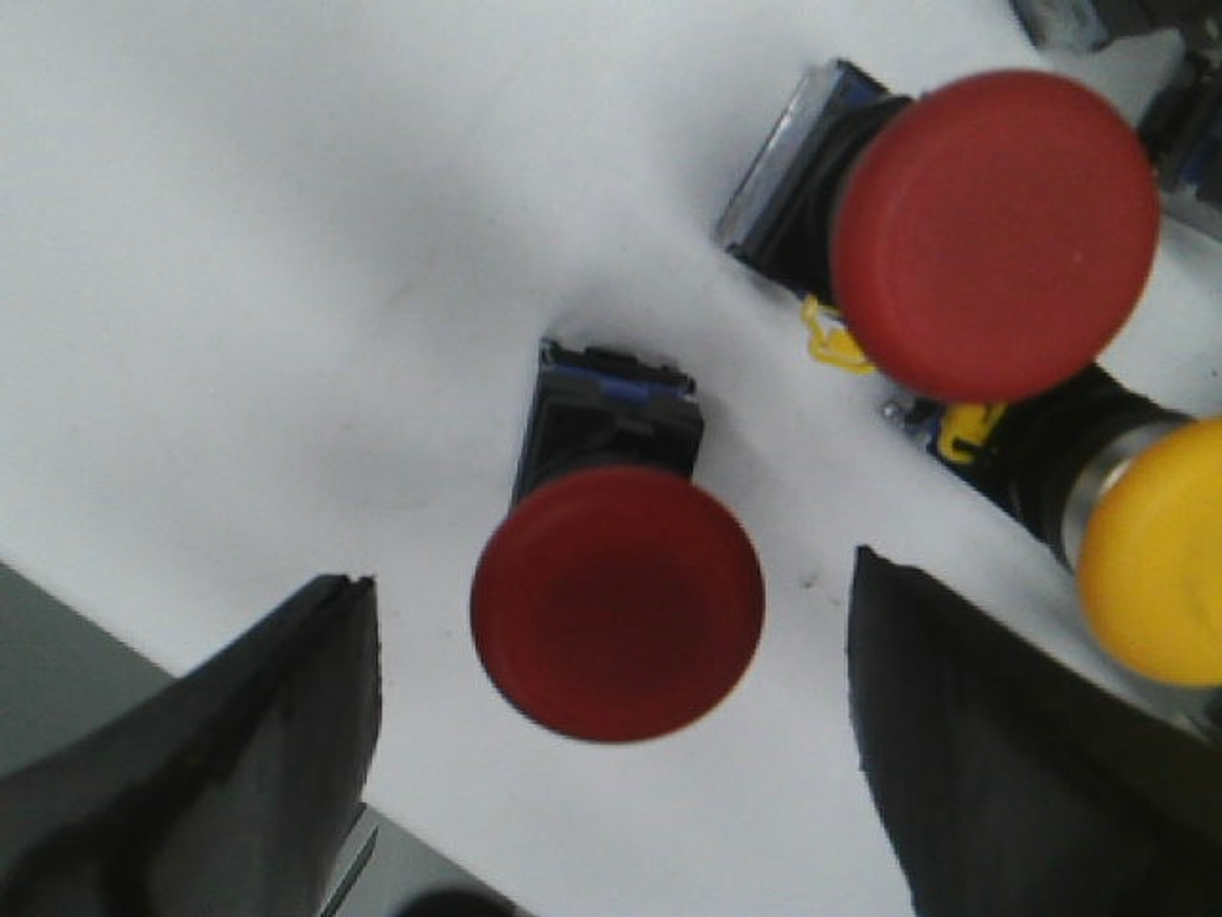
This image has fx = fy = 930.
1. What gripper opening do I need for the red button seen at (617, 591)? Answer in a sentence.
From the image, the width of the red button seen at (617, 591) is estimated at 3.8 cm.
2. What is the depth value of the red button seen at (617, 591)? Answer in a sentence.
The range from the camera to the red button seen at (617, 591) is 11.9 cm.
